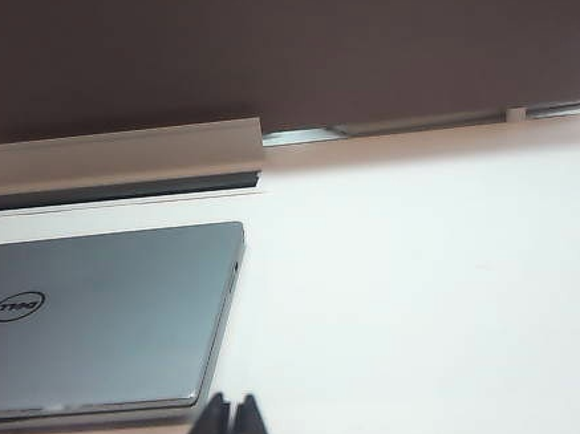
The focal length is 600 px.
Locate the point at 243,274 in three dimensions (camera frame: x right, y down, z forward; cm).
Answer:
(-3.9, 4.8, 51.0)

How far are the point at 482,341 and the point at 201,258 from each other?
0.229 m

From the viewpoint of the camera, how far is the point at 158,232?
21.88 inches

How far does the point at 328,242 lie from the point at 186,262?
126 millimetres

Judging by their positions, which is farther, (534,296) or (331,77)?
(331,77)

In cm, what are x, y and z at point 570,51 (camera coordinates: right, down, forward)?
(32.6, -19.3, 69.6)

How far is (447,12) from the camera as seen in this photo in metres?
0.683

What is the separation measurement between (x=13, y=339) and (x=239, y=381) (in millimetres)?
168

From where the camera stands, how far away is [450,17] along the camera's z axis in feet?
2.251

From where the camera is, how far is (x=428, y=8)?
0.683 m

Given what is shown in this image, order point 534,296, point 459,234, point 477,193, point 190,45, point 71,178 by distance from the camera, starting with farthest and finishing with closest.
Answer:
point 71,178, point 190,45, point 477,193, point 459,234, point 534,296

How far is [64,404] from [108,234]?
227 mm

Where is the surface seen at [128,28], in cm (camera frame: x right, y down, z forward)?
(-19.6, -22.8, 72.1)

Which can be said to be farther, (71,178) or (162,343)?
(71,178)

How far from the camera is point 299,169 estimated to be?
27.93 inches

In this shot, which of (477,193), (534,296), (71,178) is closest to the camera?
(534,296)

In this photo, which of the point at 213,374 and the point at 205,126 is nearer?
the point at 213,374

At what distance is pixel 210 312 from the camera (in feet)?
1.405

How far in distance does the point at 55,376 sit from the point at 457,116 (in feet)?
1.853

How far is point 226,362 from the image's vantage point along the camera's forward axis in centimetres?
40.9

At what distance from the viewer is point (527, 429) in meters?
0.327

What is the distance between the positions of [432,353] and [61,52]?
591mm

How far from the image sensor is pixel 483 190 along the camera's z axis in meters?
0.590
